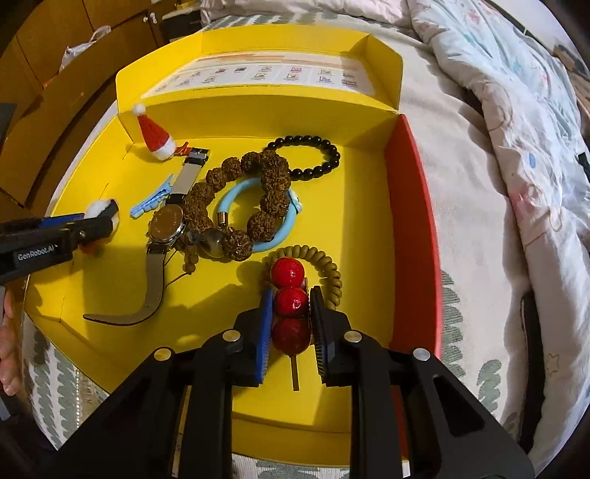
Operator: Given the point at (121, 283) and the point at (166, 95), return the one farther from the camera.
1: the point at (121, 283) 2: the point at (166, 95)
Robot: 2
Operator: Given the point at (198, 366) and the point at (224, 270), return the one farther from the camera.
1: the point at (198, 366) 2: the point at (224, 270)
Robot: 2
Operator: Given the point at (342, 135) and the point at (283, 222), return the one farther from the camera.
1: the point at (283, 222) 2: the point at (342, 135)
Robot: 2
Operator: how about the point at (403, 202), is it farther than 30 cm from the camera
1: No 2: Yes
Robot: 1
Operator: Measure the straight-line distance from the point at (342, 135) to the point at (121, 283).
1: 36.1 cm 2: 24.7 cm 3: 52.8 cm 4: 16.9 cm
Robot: 2
